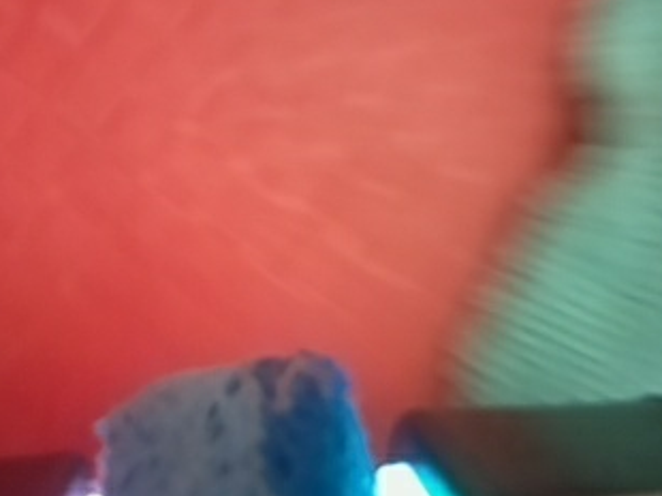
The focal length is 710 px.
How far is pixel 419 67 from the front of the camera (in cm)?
11.4

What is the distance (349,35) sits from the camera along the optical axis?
0.11 metres

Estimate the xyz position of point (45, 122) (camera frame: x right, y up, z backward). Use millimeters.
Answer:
(-44, 19, -104)

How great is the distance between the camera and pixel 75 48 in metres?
0.10

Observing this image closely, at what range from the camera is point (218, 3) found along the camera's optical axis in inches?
4.23

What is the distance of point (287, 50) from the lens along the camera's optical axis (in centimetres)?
11.0

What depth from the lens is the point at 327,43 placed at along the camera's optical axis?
11.1cm

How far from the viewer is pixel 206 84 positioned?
0.11 metres

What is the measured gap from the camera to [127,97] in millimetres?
106

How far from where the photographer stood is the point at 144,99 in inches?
4.19
